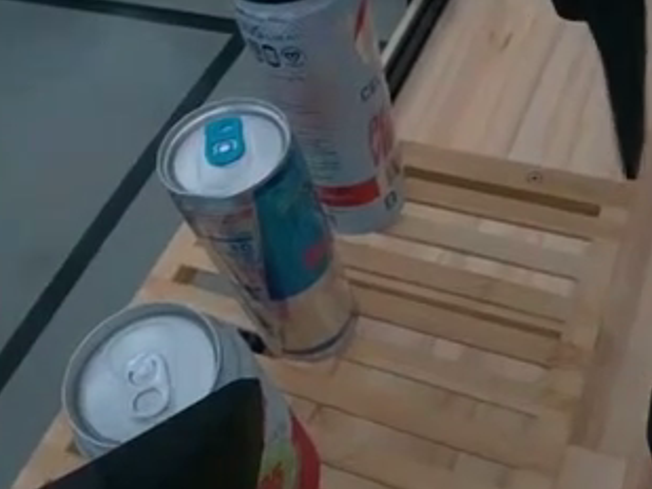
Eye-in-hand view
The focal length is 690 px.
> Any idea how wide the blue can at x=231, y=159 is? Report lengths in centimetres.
5
